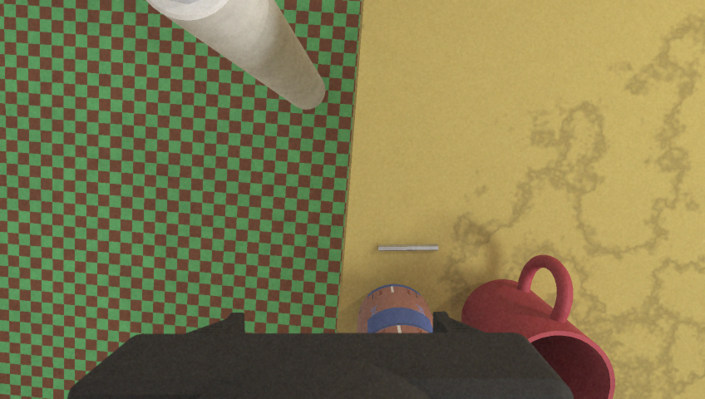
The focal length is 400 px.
Input: Estimate the distance from the camera to the driver bit.
Output: About 353 millimeters.
Input: Distance from the end of the fingers to the mug, please.
Output: About 167 millimeters.
Input: Identify whether the driver bit is left or right of the gripper in the image.
Output: Right.
Input: How far to the left or right of where the gripper is pointing is the surface at [626, 222]?
Output: Right: 239 millimeters.
Input: Determine how far the end effector tips are from the surface at [469, 272].
Output: About 223 millimeters.
Input: Does the surface at [702, 122] lie left or right of the jaws?
Output: Right.
